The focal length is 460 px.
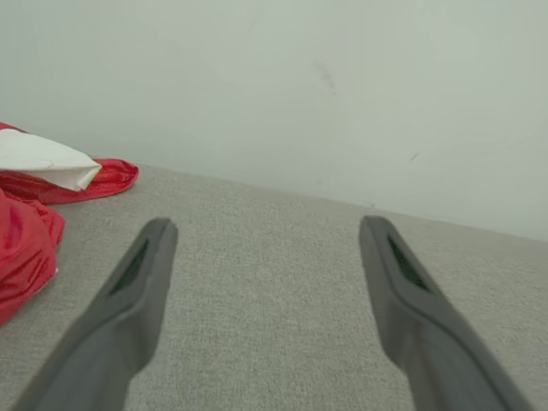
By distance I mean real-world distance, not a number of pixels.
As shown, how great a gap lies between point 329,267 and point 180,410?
0.500ft

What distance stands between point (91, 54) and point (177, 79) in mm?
106

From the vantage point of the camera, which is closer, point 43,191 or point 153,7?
point 43,191

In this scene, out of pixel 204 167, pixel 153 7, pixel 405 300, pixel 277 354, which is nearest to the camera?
pixel 405 300

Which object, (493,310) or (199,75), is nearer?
(493,310)

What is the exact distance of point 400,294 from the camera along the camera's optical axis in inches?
3.21

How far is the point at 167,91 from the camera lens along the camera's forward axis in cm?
56.7

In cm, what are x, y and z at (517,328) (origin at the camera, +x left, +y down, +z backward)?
(-16.8, 8.4, -33.3)

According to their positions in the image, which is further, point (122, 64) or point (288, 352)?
point (122, 64)

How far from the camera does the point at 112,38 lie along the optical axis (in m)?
0.528

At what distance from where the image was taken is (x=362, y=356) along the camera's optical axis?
27.0 cm

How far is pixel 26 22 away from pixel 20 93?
3.58 inches

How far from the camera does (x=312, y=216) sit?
0.403 meters

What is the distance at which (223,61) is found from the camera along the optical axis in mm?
553

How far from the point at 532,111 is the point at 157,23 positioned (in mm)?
501

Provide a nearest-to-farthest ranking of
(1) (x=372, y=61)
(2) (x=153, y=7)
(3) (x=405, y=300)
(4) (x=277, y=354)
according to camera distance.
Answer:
(3) (x=405, y=300), (4) (x=277, y=354), (2) (x=153, y=7), (1) (x=372, y=61)

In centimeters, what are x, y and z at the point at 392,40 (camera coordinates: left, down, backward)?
(-14.4, -20.1, -55.5)

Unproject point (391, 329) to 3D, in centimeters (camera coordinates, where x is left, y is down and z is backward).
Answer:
(-2.0, 2.1, -8.4)

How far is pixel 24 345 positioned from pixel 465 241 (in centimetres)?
37.0

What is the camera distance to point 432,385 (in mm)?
71

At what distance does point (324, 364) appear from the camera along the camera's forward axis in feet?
0.849

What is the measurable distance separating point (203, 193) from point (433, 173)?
0.395 m

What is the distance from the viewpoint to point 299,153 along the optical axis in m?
0.629
